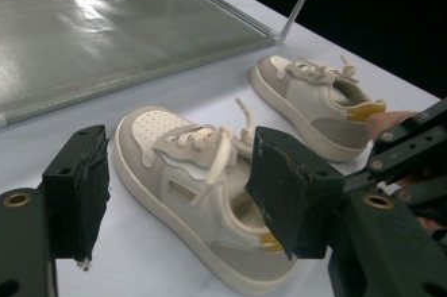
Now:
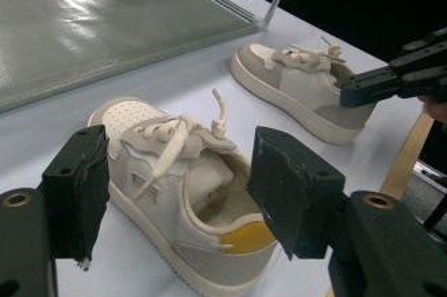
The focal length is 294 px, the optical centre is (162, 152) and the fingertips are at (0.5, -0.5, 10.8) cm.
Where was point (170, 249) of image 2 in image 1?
[208, 249]
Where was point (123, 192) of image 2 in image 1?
[158, 198]
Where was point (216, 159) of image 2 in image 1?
[243, 166]
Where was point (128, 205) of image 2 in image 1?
[164, 210]
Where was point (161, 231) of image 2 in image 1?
[198, 233]
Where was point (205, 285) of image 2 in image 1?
[242, 282]
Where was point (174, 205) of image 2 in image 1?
[216, 209]
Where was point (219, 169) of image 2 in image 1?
[246, 173]
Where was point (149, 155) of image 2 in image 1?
[186, 163]
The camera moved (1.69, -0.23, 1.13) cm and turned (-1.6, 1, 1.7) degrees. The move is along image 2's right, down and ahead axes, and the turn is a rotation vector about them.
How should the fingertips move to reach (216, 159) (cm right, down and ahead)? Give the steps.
Same point in image 1: (243, 166)
Lens distortion: small
Without the rotation = (243, 166) rotated by (1.6, -1, -1.7) degrees = (238, 155)
Disparity in x = 238 - 216 = 22 px
Pixels from centre = 238 - 162 = 76 px
Depth = (focal length × move right - pixels from centre × move ahead) / disparity = (294 × 1.69 - 76 × 1.13) / 22 = (496.86 - 85.88) / 22 = 410.98 / 22 = 18.7 cm
Right of the camera = (x - centre x) × depth / focal length = (216 - 162) × 18.7 / 294 = 3.4 cm
Down from the camera = (y - centre y) × depth / focal length = (159 - 152) × 18.7 / 294 = 0.4 cm
From the fingertips = (right, down, depth) - fingertips = (3.4, 0.4, 18.7) - (0.5, -0.5, 10.8) = (2.9, 0.9, 7.9) cm
Between the fingers? no
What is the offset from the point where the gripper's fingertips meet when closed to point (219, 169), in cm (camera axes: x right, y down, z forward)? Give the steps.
Same point in image 1: (246, 173)
Lens distortion: small
Without the rotation = (246, 173) rotated by (1.6, -1, -1.7) degrees = (241, 162)
Disparity in x = 241 - 219 = 22 px
Pixels from centre = 241 - 162 = 79 px
Depth = (focal length × move right - pixels from centre × move ahead) / disparity = (294 × 1.69 - 79 × 1.13) / 22 = (496.86 - 89.27) / 22 = 407.59 / 22 = 18.5 cm
Right of the camera = (x - centre x) × depth / focal length = (219 - 162) × 18.5 / 294 = 3.6 cm
Down from the camera = (y - centre y) × depth / focal length = (169 - 152) × 18.5 / 294 = 1.1 cm
From the fingertips = (right, down, depth) - fingertips = (3.6, 1.1, 18.5) - (0.5, -0.5, 10.8) = (3.1, 1.6, 7.7) cm
Between the fingers? no
